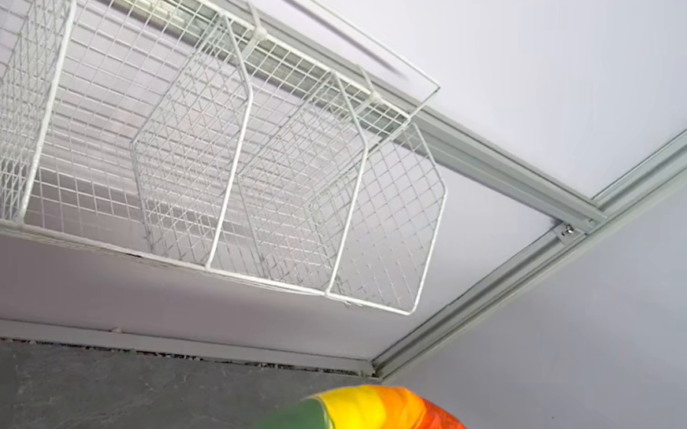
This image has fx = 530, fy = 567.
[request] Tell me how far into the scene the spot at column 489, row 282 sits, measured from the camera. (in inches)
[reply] The camera is 35.6 in from the spot at column 489, row 282.
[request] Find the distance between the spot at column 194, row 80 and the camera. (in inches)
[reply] About 17.2 in.
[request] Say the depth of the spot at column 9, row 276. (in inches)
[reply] Roughly 19.0 in from the viewpoint.
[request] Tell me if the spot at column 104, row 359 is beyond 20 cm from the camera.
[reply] Yes.
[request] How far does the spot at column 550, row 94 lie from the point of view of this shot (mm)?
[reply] Roughly 633 mm from the viewpoint.
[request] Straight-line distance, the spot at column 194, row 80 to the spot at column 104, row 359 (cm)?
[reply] About 32.6 cm apart.
